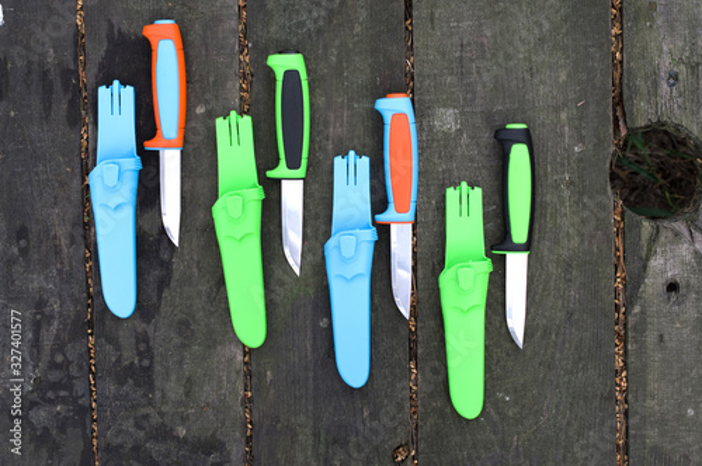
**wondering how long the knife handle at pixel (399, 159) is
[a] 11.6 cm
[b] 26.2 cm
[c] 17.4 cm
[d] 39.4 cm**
a

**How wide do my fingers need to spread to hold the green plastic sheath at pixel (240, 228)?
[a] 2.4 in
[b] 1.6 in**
b

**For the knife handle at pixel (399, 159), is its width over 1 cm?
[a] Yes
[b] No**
a

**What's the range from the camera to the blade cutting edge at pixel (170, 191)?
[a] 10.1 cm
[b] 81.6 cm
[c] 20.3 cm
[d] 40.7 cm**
b

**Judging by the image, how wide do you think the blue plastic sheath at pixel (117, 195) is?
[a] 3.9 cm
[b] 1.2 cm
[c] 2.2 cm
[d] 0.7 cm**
a

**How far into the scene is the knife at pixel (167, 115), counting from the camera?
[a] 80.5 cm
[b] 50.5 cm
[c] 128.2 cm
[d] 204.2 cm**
a

